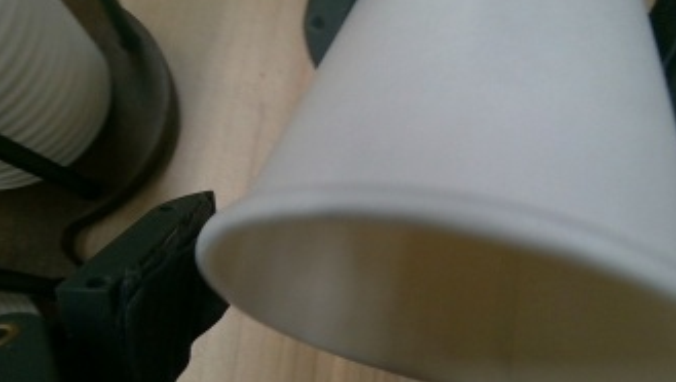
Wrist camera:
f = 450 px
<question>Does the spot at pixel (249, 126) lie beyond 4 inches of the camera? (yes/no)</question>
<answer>yes</answer>
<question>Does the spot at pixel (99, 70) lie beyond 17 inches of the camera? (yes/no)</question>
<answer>no</answer>
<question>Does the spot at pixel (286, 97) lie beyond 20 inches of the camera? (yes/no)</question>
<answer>no</answer>
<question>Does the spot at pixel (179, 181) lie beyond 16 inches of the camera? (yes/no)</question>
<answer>no</answer>
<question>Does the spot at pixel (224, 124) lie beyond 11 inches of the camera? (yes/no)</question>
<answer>no</answer>
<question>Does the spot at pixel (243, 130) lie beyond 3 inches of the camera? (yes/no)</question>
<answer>yes</answer>
